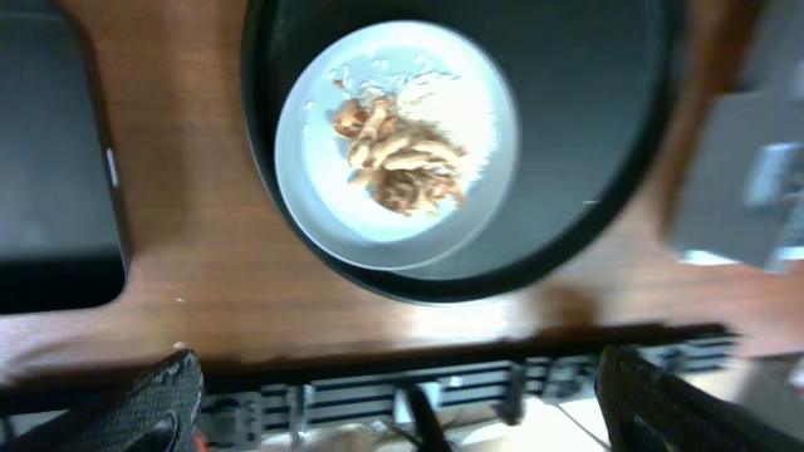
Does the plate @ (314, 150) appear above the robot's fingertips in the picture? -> yes
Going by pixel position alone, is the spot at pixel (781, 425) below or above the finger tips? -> below
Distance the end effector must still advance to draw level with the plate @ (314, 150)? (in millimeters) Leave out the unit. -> 223
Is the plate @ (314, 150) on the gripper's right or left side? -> left
